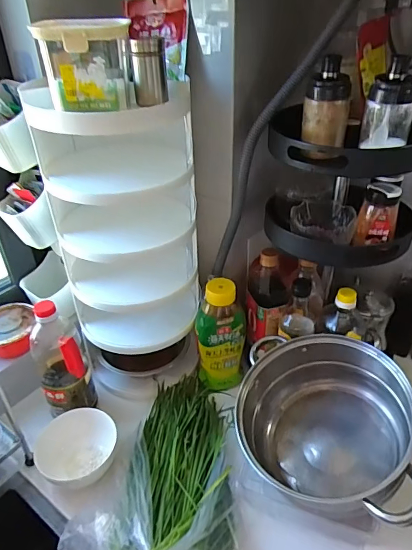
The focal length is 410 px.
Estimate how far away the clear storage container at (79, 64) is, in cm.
51.1
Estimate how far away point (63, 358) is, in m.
0.664
